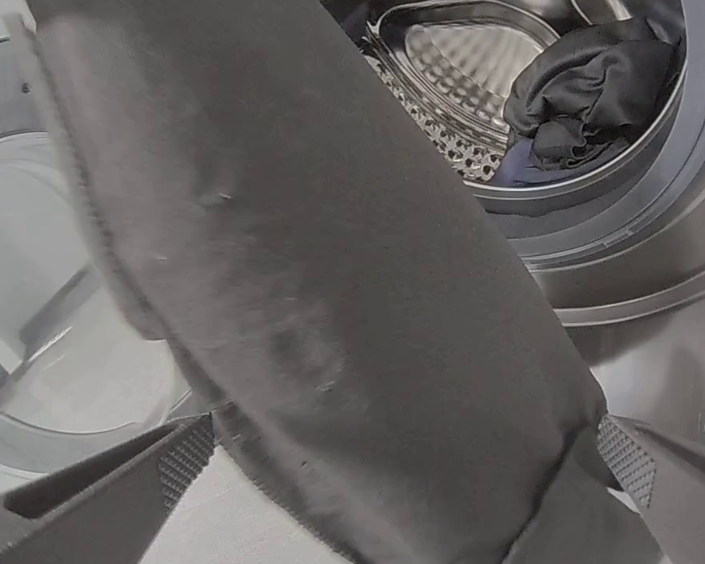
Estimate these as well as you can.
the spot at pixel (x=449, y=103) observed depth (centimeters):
52.8
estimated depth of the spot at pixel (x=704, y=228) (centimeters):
19.3
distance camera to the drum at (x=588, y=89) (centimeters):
27.7
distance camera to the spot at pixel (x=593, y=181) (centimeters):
28.1
